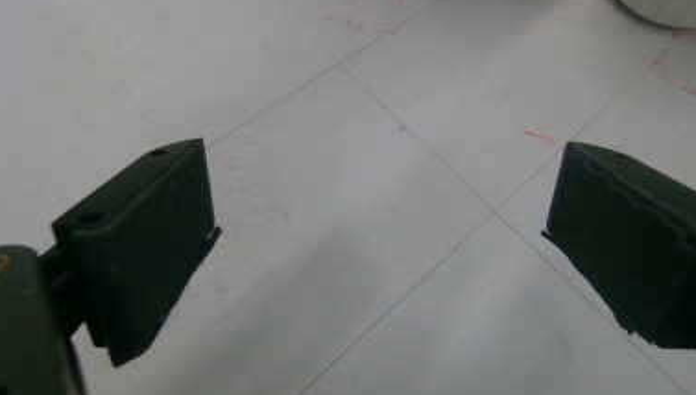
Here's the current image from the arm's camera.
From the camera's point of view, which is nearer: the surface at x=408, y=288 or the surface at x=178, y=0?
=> surface at x=408, y=288
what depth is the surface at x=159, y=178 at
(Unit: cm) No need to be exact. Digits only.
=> 8
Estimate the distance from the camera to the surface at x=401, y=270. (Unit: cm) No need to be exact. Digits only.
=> 14
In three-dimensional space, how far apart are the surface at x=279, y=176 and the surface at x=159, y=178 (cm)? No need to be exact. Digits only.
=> 8
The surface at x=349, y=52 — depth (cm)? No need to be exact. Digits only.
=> 18
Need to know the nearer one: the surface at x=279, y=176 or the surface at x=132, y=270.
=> surface at x=132, y=270
